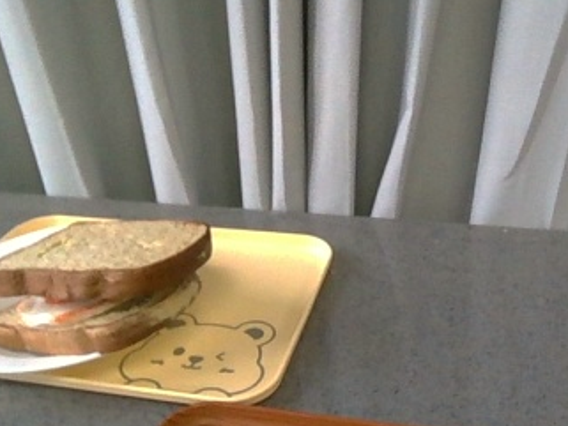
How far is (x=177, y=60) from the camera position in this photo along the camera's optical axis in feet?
2.271

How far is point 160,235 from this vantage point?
0.549 metres

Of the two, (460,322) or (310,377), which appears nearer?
(310,377)

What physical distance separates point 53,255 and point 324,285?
0.212m

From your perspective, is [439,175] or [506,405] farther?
[439,175]

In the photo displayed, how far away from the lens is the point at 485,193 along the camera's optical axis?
2.120 ft

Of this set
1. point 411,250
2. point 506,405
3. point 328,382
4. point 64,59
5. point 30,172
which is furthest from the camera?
point 30,172

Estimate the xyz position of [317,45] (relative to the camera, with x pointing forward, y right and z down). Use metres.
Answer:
(0.627, 0.030, -0.142)

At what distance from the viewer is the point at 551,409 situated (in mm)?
434

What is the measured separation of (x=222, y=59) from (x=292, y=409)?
363mm

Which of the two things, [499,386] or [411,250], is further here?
[411,250]

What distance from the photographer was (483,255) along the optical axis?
2.039ft

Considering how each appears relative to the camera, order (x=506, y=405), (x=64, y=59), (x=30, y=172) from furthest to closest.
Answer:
1. (x=30, y=172)
2. (x=64, y=59)
3. (x=506, y=405)

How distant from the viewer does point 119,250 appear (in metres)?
0.529

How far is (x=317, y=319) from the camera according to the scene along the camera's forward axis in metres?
0.546

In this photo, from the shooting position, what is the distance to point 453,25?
0.600m

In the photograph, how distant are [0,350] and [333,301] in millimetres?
250

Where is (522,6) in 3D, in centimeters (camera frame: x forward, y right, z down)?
(55.2, 18.5, -15.9)

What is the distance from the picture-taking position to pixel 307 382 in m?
0.477

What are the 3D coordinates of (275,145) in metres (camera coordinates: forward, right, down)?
(0.688, -0.007, -0.062)

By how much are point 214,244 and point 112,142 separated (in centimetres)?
19.1

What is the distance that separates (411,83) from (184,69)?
22.1 cm

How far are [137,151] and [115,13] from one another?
14.0cm
